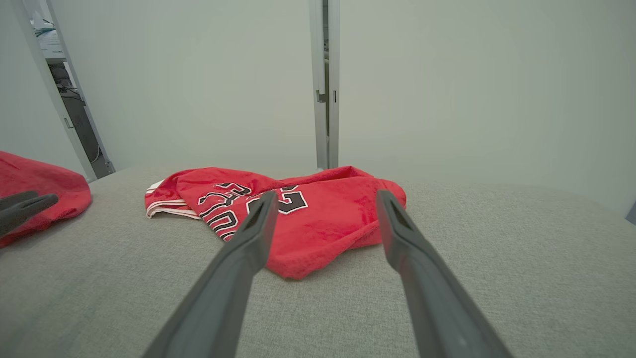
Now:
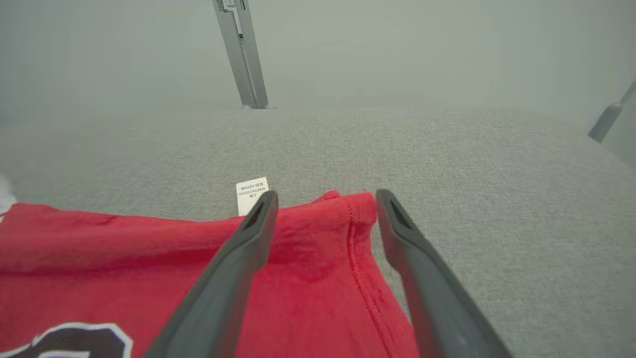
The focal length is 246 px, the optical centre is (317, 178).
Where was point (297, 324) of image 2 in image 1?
hidden
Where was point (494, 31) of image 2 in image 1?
[531, 128]
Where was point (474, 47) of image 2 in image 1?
[514, 140]
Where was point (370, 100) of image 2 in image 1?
[424, 174]
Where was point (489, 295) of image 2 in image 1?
[549, 293]
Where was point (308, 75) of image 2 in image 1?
[375, 150]
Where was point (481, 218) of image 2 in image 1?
[538, 254]
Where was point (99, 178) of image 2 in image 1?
hidden
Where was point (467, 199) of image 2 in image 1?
[526, 242]
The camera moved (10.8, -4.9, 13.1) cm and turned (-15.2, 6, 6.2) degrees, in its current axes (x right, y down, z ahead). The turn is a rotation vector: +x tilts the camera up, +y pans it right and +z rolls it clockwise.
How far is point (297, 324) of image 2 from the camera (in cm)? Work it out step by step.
Match in image 1: hidden, so can't triangulate
Depth ≈ 13.4 cm
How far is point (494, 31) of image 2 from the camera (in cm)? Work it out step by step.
Match in image 1: (531, 128)
Lens distortion: too large to triangulate
Depth ≈ 53.2 cm
